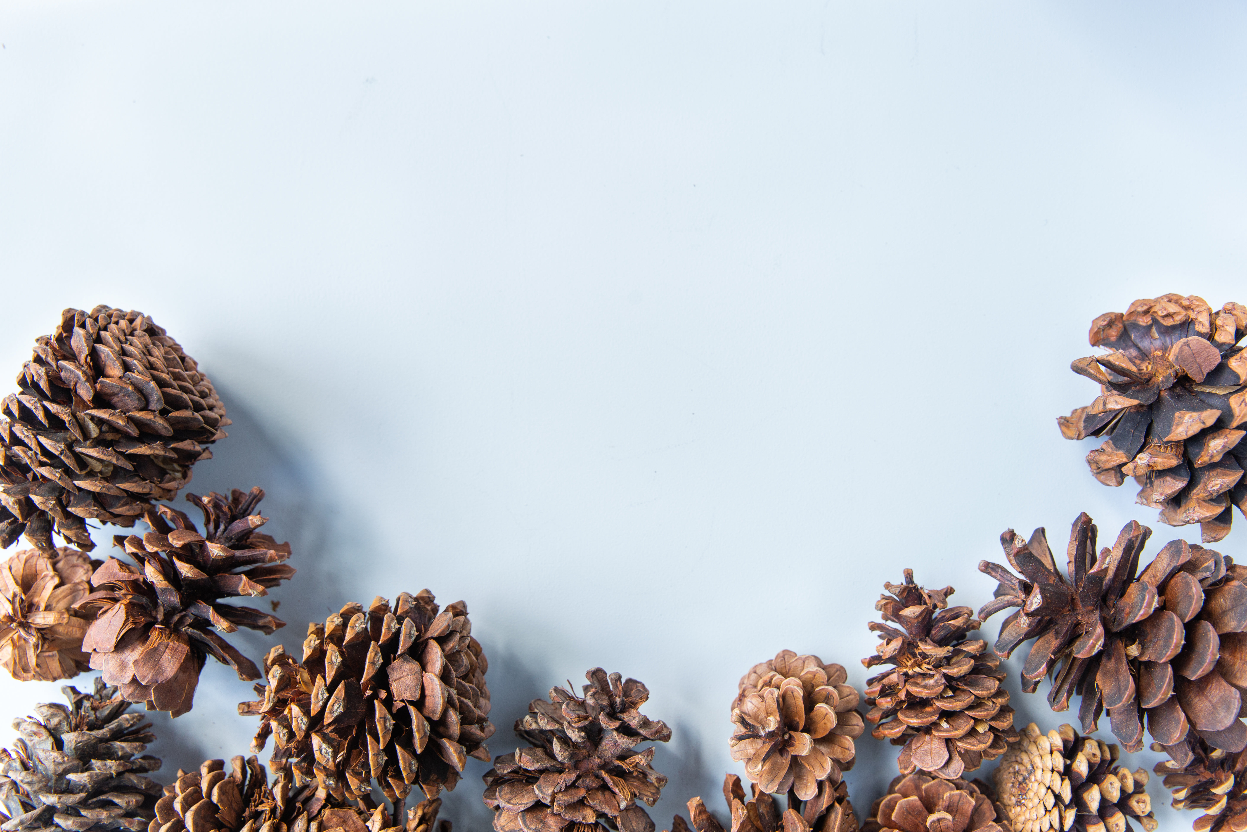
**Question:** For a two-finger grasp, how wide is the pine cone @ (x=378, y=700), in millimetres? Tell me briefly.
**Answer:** To fit around the pine cone @ (x=378, y=700), the fingers should spread 62 mm.

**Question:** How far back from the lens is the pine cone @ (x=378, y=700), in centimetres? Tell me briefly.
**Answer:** From the viewpoint of this photo, the pine cone @ (x=378, y=700) is 24.2 cm away.

